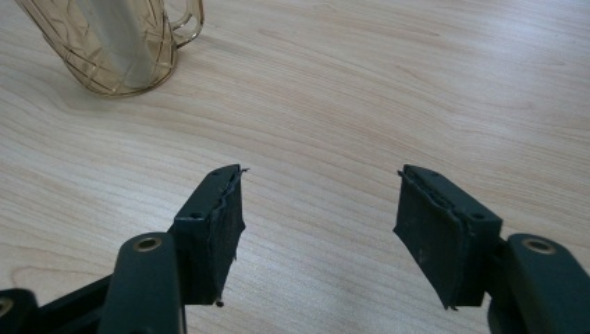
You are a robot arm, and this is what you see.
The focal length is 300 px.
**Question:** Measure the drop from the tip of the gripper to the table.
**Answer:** around 2.0 inches

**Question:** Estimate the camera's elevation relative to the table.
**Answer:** around 5.8 inches

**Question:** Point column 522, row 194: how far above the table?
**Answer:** around 0.0 inches

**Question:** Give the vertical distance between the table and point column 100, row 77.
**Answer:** around 0.7 inches

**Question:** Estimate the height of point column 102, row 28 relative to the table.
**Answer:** around 1.9 inches

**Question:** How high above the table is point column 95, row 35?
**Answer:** around 1.7 inches

